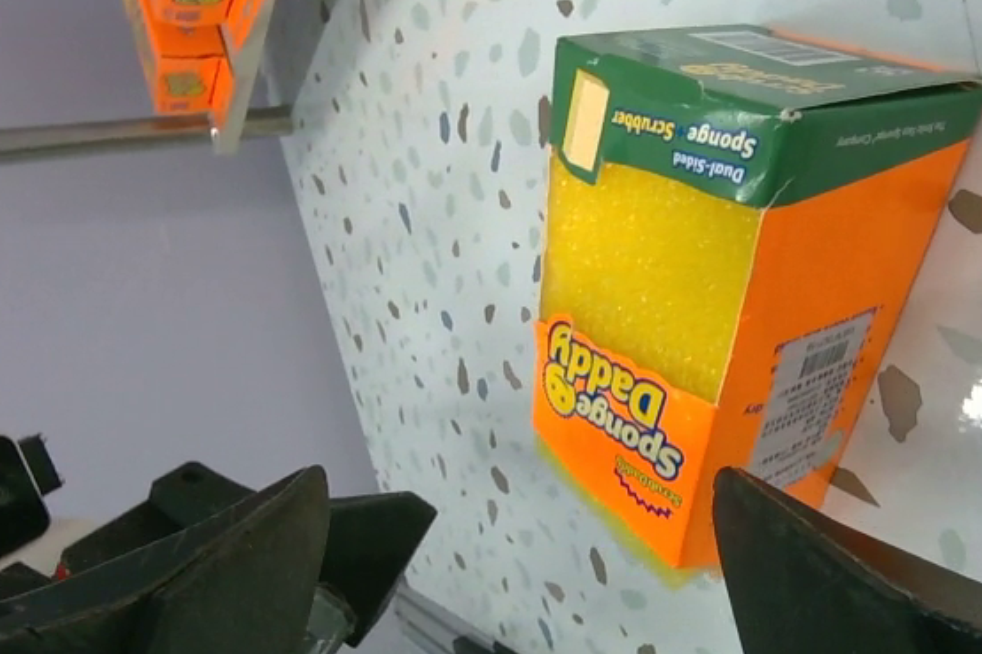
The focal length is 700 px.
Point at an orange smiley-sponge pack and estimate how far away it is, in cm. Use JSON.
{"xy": [750, 183], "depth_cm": 12.4}
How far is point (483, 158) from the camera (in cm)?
33.5
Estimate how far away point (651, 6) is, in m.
0.219
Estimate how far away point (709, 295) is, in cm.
14.1
